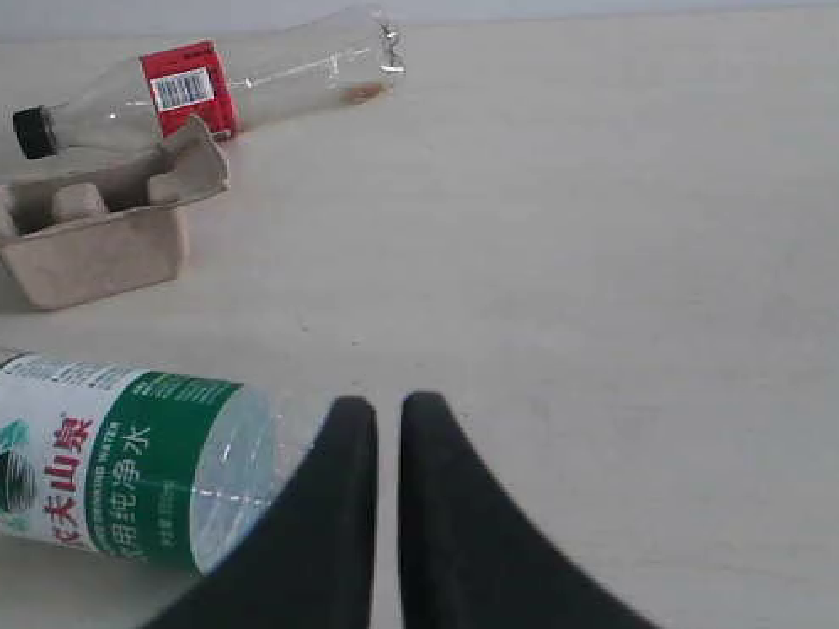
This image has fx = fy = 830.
Q1. If I'm the end effector, what's the offset to the green-label bottle at <74, 462> from my fingertips? [cm]
A1. left by 10.0 centimeters, down by 9.3 centimeters and forward by 12.8 centimeters

